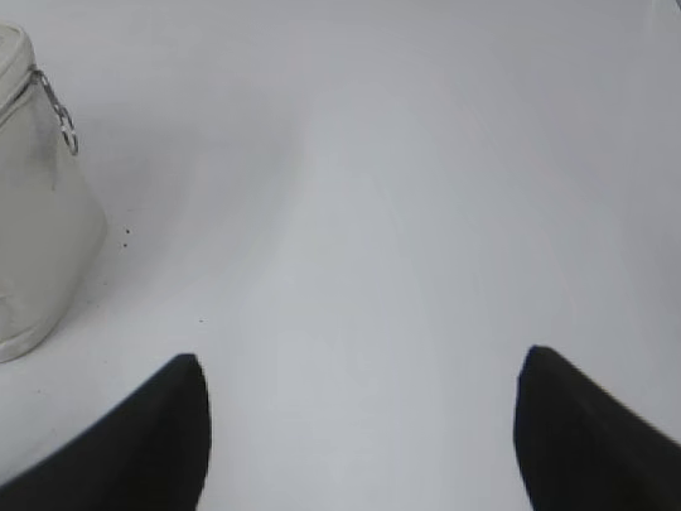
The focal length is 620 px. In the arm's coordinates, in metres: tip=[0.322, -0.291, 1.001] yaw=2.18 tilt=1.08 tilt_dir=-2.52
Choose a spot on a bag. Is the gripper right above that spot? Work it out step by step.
Bag: pixel (17, 207)
Going straight down, the gripper lands: below the image
Error right in the image ≈ -0.185 m
Error up in the image ≈ 0.183 m
Image right, in the arm's axes = (cos(yaw), sin(yaw)) = (cos(2.18), sin(2.18)) = (-0.572, 0.820)
Image up, in the arm's axes = (-sin(yaw), cos(yaw)) = (-0.820, -0.572)
Move = error right · image right + error up · image up = -0.185 · (-0.572, 0.820) + 0.183 · (-0.820, -0.572) = (-0.044, -0.256) m
New position = tip + move = (0.322, -0.291) + (-0.044, -0.256) = (0.278, -0.547) m
Distance to move = √((-0.044)² + (-0.256)²) = 0.260 m
Lined up (within 0.02 m)? 0.260 ≥ 0.02, so no
